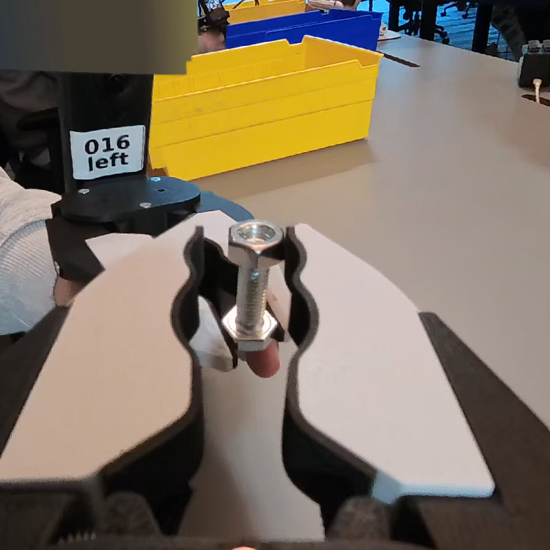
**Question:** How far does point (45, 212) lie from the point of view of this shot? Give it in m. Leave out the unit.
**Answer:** 0.310

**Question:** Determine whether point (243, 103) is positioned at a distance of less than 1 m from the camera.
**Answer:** Yes

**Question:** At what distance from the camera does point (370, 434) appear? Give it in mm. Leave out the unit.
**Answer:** 73

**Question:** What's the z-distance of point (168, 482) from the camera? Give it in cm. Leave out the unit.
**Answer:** 7.3

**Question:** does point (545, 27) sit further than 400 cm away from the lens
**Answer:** No

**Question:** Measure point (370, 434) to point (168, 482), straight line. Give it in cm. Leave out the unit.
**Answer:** 3.2

